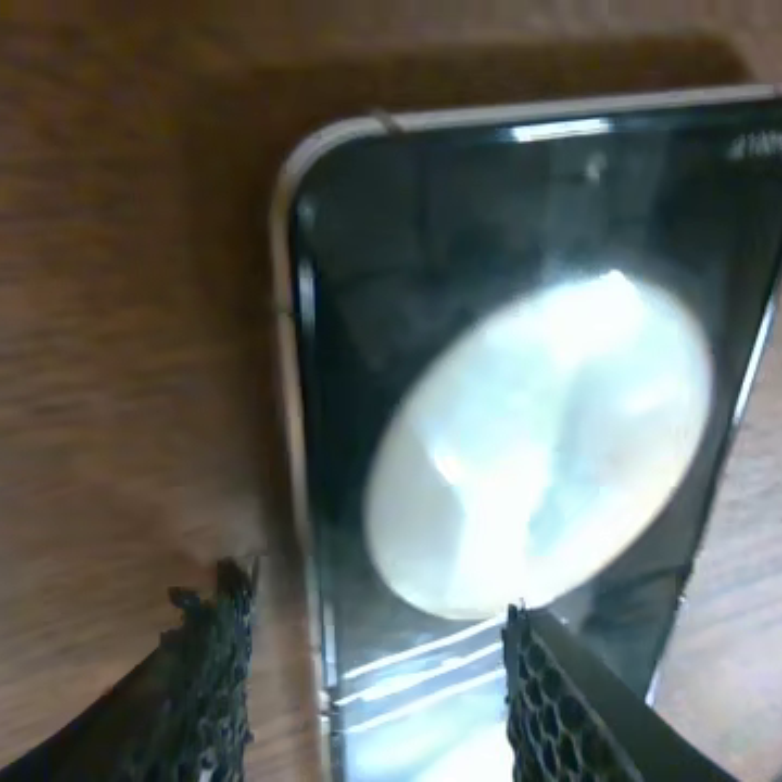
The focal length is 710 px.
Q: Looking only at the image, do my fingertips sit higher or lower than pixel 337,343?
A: lower
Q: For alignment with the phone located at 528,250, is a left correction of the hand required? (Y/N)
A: N
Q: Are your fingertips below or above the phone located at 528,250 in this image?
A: below
